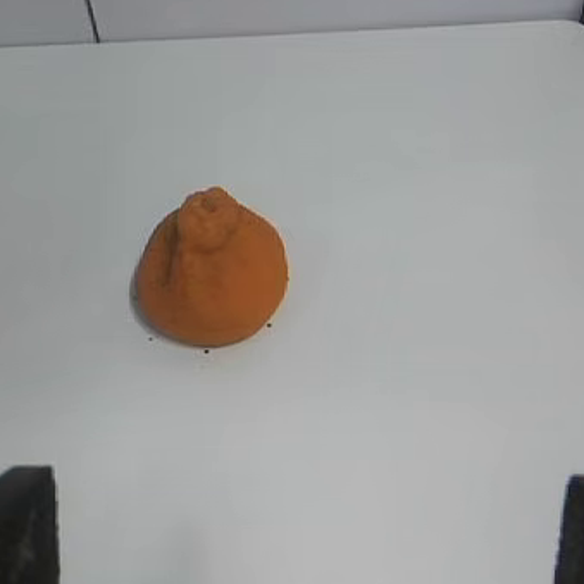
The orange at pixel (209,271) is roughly 8.1 centimetres across.
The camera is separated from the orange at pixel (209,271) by 45.5 centimetres.
